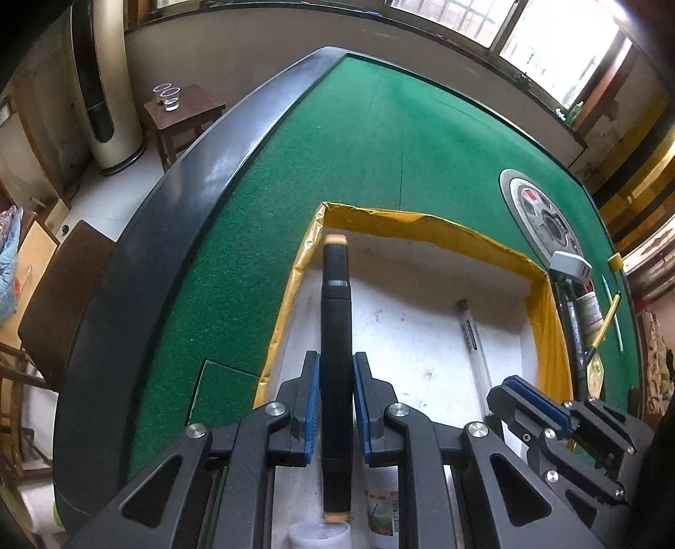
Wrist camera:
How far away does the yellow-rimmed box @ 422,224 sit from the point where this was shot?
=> roughly 15.2 cm
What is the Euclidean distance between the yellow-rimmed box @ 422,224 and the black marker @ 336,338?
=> roughly 9.0 cm
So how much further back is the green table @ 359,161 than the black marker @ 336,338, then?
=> roughly 10.5 cm
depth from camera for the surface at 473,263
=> roughly 16.7 cm
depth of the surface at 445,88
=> roughly 43.5 cm
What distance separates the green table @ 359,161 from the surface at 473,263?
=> roughly 13.9 cm
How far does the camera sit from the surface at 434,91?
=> roughly 40.5 cm
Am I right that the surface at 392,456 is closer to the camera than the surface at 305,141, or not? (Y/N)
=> Y
